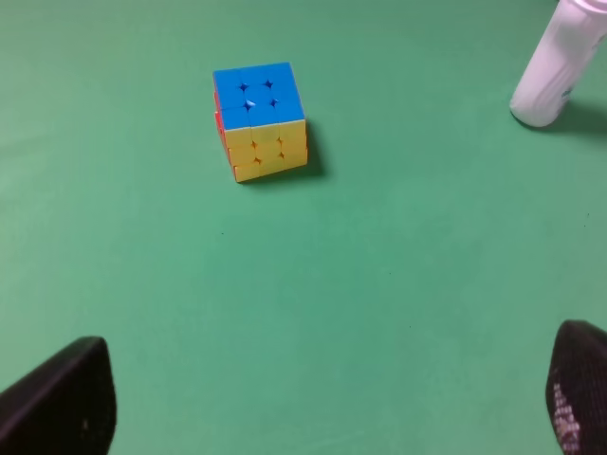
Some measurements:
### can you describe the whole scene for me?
a puzzle cube with blue and yellow faces showing sits on a plain green surface. a pale, rounded cylinder pokes in at the top right. two dark gripper fingers show at the bottom left and right corners.

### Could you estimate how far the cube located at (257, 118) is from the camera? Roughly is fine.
390 millimeters.

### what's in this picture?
it shows a puzzle cube and part of a pale cylindrical object on a green surface, with dark gripper tips at the lower corners.

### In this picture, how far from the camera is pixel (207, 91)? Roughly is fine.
477 millimeters.

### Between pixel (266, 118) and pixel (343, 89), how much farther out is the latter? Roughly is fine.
91 millimeters.

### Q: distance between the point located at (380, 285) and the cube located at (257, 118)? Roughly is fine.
140 millimeters.

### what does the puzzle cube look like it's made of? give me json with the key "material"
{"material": "plastic"}

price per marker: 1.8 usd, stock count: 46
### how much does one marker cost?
1.8 usd

